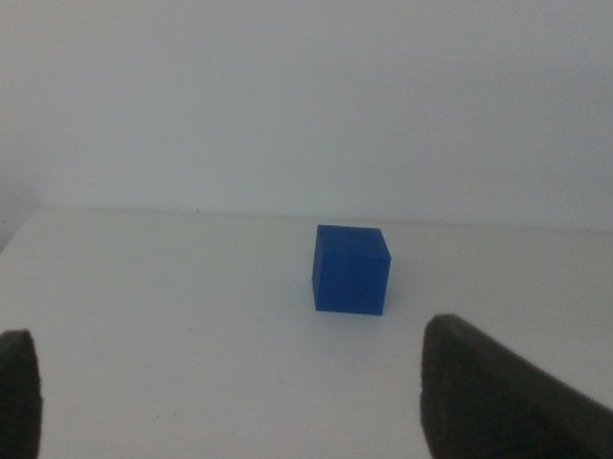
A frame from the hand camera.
Operator: Assess: does a 20 cm forward motion of the gripper leave the fingertips short of the blue cube @ (353, 259)?
a) No
b) Yes
Robot: b
Operator: In the picture, does the blue cube @ (353, 259) sit to the left or to the right of the jaws of the gripper?
a) left
b) right
Robot: b
